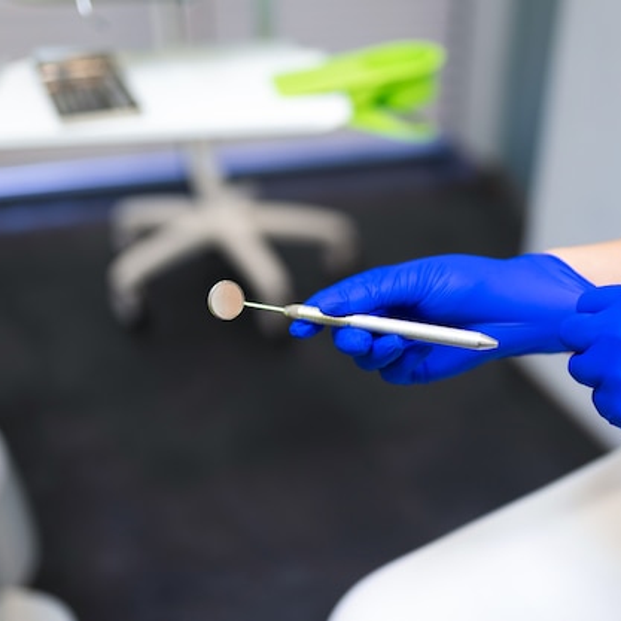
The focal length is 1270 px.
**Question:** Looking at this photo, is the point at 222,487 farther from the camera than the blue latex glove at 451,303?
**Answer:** yep

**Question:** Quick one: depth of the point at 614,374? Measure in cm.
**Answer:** ~74 centimeters

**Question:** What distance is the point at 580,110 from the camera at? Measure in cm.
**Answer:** ~123 centimeters

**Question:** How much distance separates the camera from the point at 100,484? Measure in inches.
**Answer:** ~50 inches

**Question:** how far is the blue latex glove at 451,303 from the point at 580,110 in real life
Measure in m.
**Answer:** ~0.45 meters

